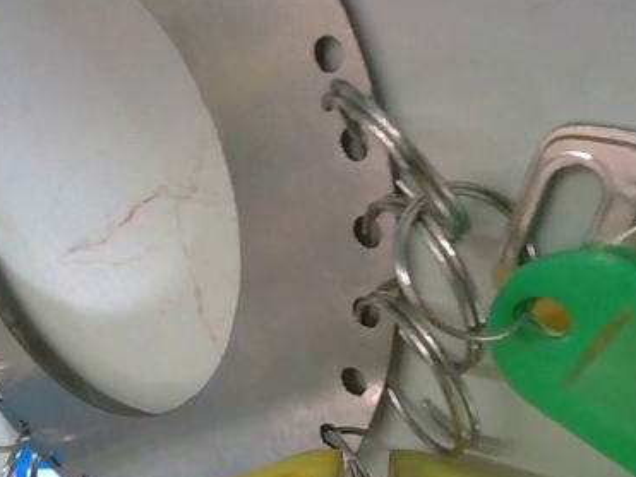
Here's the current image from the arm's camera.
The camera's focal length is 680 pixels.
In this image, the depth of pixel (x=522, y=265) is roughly 0.08 m.
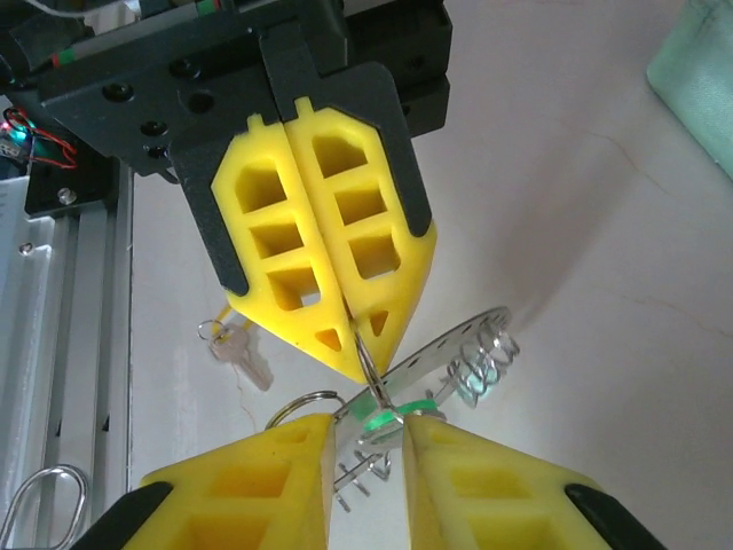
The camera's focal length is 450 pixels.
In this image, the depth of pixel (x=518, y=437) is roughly 0.27 m.
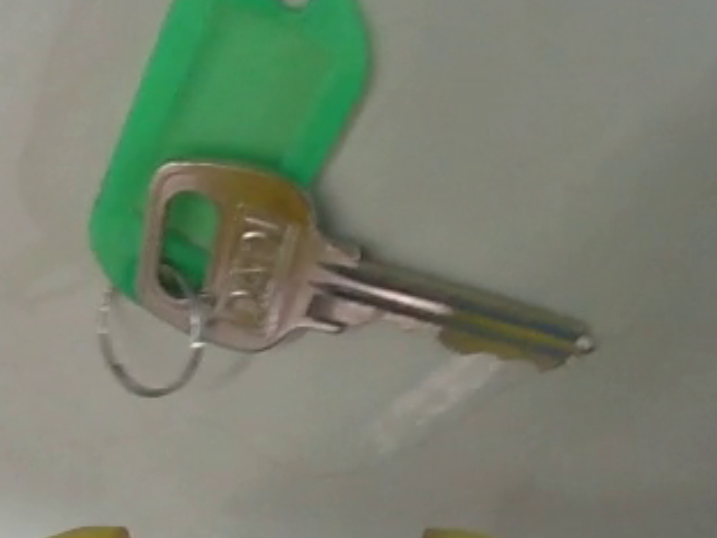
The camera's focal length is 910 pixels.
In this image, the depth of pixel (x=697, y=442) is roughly 0.11 m.
